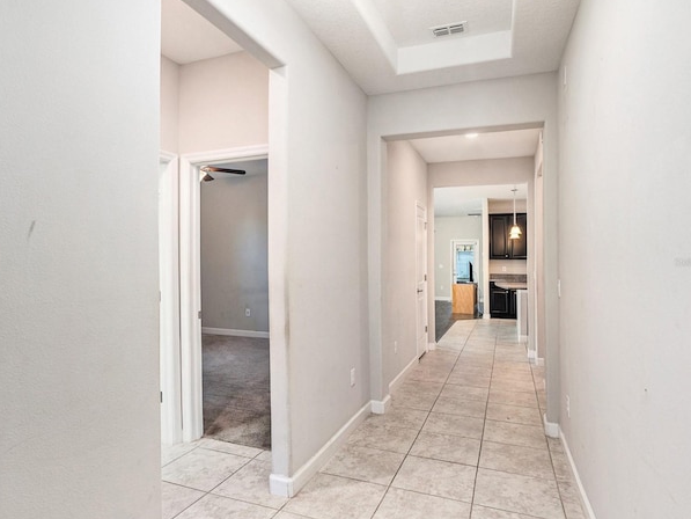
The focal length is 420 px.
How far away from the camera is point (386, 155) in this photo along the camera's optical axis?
12.2 ft

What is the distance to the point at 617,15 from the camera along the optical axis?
5.01ft

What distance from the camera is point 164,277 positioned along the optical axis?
293cm

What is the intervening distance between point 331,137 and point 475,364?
11.8ft

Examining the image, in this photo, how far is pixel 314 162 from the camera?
2.61 m

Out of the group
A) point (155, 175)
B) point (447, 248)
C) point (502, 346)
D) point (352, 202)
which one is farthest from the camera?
point (447, 248)

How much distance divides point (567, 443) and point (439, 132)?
2.43 meters

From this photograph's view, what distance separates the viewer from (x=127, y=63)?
1300 mm

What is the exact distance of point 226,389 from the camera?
14.1 ft

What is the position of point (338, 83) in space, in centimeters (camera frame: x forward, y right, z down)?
(298, -5, -126)

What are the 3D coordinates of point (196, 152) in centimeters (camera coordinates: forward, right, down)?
(302, -108, -78)

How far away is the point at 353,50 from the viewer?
9.13 ft

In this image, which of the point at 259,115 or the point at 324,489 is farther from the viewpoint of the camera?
the point at 259,115

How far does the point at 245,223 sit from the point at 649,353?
689 cm

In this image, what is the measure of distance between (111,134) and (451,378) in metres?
4.17

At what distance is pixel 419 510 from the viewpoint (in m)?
2.13

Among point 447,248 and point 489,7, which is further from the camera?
point 447,248

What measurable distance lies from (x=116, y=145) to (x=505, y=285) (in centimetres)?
827

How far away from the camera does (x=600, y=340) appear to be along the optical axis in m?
1.79

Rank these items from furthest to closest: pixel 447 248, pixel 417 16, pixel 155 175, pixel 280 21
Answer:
1. pixel 447 248
2. pixel 417 16
3. pixel 280 21
4. pixel 155 175

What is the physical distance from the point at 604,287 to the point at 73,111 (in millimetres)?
1982

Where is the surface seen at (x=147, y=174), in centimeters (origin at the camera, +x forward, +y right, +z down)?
(138, -65, -28)

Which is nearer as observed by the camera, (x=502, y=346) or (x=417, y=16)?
(x=417, y=16)
